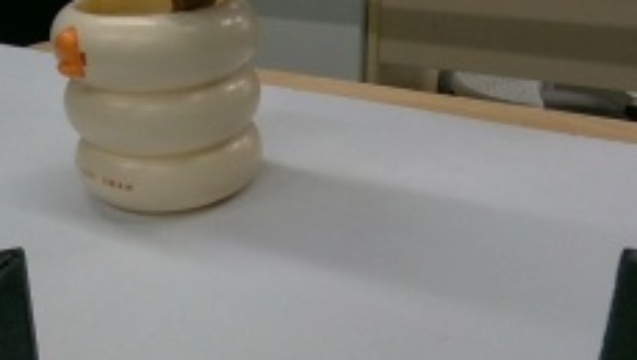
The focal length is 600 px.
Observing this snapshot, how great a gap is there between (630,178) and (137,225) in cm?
26.5

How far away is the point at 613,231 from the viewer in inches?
11.58

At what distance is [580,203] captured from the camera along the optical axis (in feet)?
1.044

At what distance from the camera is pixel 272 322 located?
0.233 m

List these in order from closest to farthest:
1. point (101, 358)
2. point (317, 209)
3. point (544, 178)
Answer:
point (101, 358)
point (317, 209)
point (544, 178)

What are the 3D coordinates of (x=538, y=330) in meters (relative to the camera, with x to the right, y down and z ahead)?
(0.082, 0.057, 0.230)

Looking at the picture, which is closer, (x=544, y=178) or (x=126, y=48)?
(x=126, y=48)

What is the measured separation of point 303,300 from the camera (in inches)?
9.67

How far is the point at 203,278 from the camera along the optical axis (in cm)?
26.0

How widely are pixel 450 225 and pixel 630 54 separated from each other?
3.960 ft

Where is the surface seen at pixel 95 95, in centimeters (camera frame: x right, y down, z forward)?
(-10.6, -4.0, 28.0)

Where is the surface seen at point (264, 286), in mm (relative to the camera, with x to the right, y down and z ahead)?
(-23, 46, 254)

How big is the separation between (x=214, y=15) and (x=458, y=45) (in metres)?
1.272

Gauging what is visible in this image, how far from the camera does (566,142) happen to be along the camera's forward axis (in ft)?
1.270

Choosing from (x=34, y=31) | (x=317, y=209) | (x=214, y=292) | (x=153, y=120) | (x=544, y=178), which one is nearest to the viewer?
(x=214, y=292)

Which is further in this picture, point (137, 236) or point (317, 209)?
point (317, 209)

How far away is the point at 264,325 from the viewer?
0.758 feet

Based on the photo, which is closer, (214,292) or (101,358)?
(101,358)

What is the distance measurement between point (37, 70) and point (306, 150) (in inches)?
12.20

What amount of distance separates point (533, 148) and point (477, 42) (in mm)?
1134

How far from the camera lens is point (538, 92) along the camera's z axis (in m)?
2.000

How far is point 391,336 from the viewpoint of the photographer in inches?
8.93

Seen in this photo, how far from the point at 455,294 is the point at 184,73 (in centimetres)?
15.4
